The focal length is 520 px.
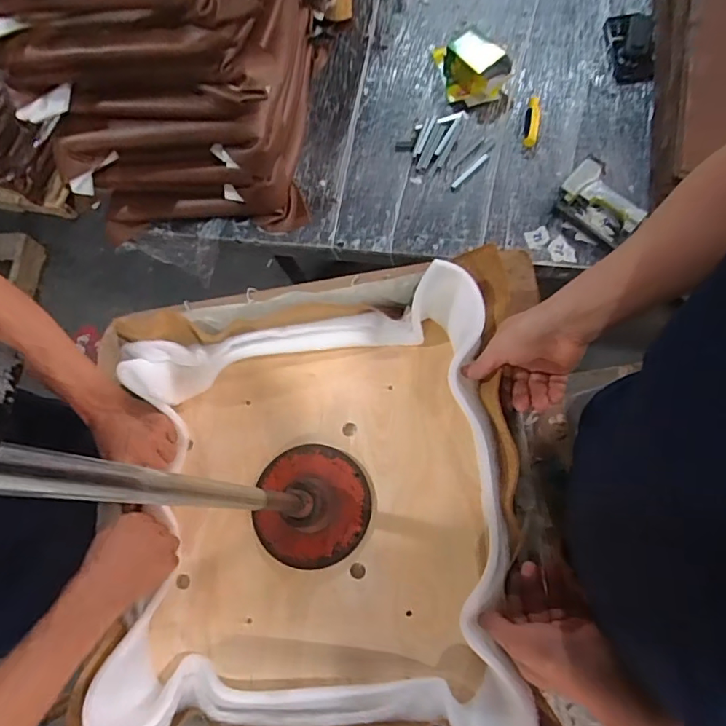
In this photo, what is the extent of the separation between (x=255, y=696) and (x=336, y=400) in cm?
35.0

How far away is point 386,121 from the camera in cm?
119.7

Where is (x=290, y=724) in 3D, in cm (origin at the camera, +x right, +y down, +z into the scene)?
(-7.8, 39.0, 55.2)

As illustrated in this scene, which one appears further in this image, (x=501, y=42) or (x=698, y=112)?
(x=501, y=42)

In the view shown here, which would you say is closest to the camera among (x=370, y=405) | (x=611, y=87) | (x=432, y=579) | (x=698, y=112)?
(x=432, y=579)

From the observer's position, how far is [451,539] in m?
0.604

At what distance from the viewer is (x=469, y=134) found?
1.134 meters

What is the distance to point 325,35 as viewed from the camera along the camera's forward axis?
1262 millimetres

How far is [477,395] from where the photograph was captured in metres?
0.611

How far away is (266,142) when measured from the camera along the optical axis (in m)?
0.986

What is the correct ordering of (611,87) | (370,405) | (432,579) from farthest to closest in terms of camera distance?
(611,87), (370,405), (432,579)

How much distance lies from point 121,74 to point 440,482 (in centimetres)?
85.1

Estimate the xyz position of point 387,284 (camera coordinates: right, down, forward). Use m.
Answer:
(0.033, -0.102, 0.681)

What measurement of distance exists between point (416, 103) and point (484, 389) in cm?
84.9

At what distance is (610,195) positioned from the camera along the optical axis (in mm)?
1024

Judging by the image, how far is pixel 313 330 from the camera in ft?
2.260

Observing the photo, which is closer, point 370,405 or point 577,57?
point 370,405

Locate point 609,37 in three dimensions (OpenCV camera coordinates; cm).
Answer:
(52.8, -69.6, 113.0)

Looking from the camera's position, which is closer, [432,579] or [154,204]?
[432,579]

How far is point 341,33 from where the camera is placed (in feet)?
4.179

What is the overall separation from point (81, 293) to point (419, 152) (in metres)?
1.562

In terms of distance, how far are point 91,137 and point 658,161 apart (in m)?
1.089

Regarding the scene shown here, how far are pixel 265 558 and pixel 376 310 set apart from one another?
33.9cm
